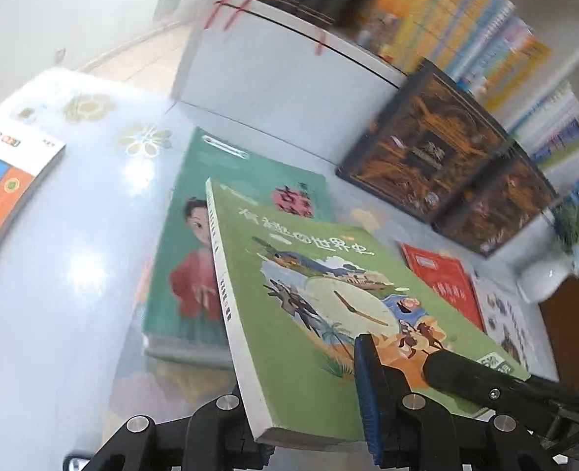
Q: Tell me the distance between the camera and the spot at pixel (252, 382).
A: 76 millimeters.
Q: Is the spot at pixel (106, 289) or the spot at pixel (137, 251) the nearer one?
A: The spot at pixel (106, 289).
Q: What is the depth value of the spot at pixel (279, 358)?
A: 91 millimeters.
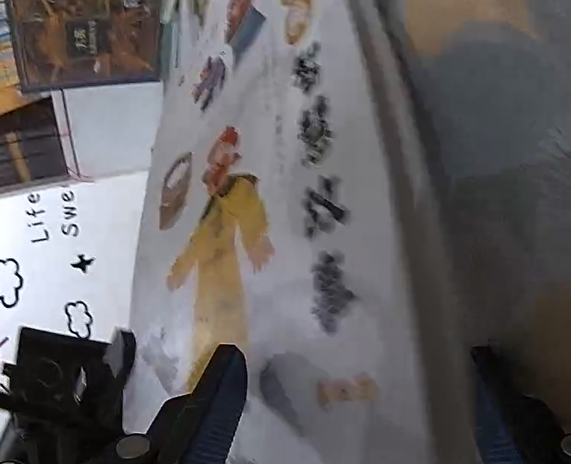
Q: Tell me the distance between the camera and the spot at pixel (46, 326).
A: 1781 millimeters.
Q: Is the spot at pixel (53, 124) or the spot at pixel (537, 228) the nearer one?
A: The spot at pixel (537, 228).
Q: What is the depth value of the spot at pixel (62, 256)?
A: 1948 millimeters.
